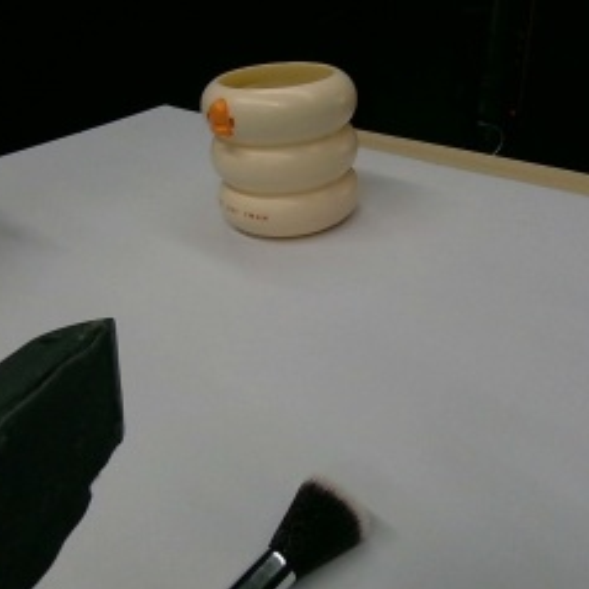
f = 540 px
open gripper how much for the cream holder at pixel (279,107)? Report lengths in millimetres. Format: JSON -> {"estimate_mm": 96}
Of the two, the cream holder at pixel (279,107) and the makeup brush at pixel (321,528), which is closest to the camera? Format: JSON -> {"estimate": "makeup brush"}
